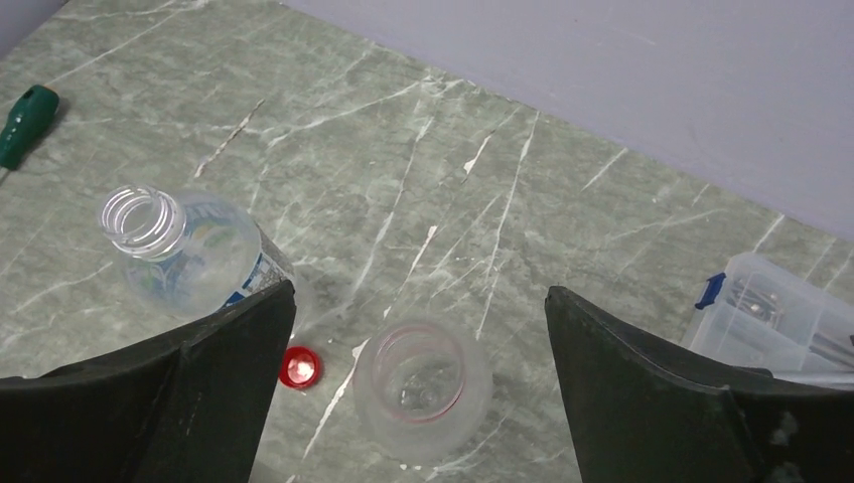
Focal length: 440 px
Input: Measured directly from the gripper's fingertips, is the slim bottle at (202, 259) more than 7.1 cm away?
1) Yes
2) No
Output: 1) Yes
Input: Holding the red cap at (300, 371) in place, would the gripper need a rightward shift to come in line with it?
1) Yes
2) No
Output: 2) No
Input: Relative to the camera, is the slim bottle at (202, 259) closer or farther than the red cap at (300, 371)?
1) farther
2) closer
Output: 2) closer
Input: The slim bottle at (202, 259) is the goal: which vertical direction on screen gets the red cap at (300, 371) there?
1) down
2) up
Output: 2) up
